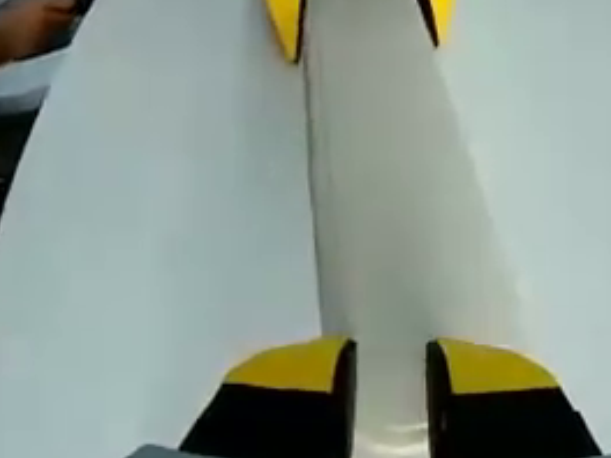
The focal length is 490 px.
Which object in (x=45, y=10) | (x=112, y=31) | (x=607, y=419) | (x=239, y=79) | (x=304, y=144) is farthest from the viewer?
(x=45, y=10)

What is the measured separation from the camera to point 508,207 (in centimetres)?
18.6

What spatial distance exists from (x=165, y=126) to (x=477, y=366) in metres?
0.186

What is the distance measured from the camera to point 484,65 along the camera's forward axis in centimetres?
23.3

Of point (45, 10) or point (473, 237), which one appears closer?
point (473, 237)

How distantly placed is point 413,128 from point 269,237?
69 millimetres

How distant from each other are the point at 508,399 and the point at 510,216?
0.114 meters

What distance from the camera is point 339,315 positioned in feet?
0.462

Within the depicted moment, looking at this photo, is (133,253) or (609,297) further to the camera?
(133,253)

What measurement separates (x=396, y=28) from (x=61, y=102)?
19.1 centimetres

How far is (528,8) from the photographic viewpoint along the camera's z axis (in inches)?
10.22

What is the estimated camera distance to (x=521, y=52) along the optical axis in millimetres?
236

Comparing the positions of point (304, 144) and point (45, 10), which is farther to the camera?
point (45, 10)

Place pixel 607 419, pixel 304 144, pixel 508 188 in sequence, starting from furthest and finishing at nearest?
pixel 304 144 > pixel 508 188 > pixel 607 419

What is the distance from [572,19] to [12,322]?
34.6 cm

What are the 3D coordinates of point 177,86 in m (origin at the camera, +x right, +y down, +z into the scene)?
(-0.070, -0.072, 0.247)

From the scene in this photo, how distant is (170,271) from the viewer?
18.7 centimetres

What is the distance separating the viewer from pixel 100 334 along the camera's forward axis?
17.5 cm

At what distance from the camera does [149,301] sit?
7.13 inches

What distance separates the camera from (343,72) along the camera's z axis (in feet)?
0.613

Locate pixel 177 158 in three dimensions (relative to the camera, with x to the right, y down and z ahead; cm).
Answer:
(-6.0, -3.0, 21.8)

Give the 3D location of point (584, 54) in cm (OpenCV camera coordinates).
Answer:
(15.8, -9.5, 23.1)
